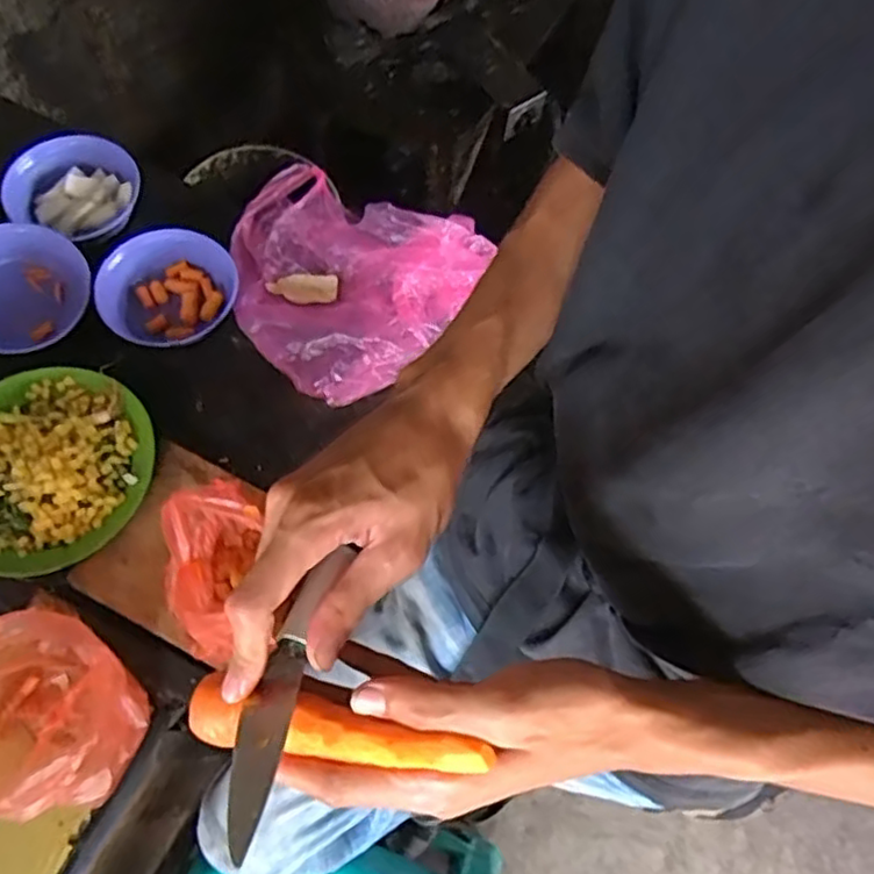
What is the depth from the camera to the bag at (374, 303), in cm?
82.1
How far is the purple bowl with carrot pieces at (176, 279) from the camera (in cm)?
80.4
